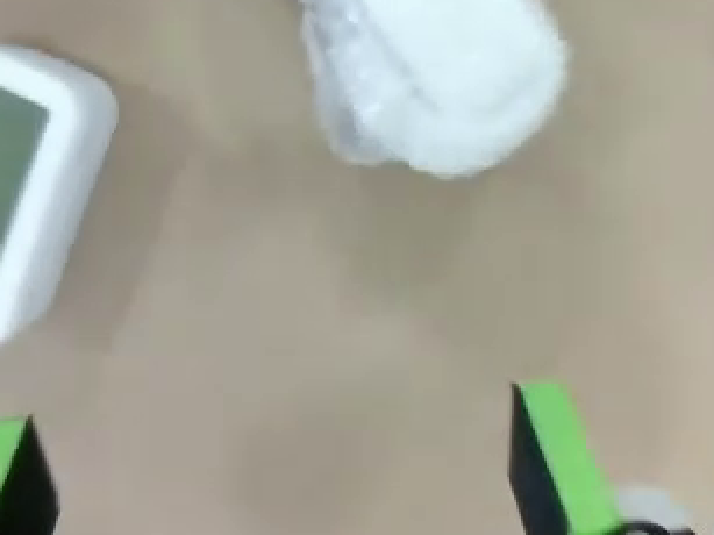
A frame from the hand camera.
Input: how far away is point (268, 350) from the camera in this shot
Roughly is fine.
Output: The camera is 41 centimeters from point (268, 350).
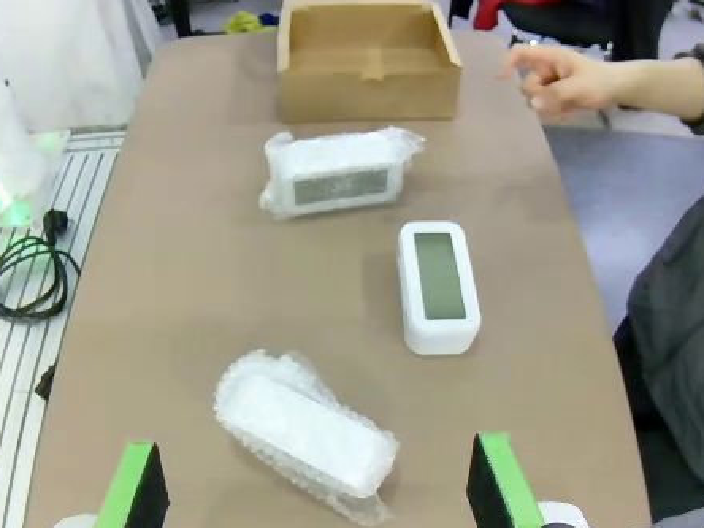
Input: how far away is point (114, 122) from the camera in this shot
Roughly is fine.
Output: The camera is 204 centimeters from point (114, 122).
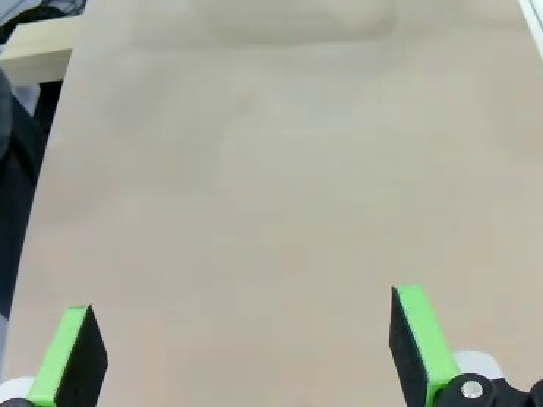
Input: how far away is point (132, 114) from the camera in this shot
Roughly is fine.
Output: The camera is 59 centimeters from point (132, 114).
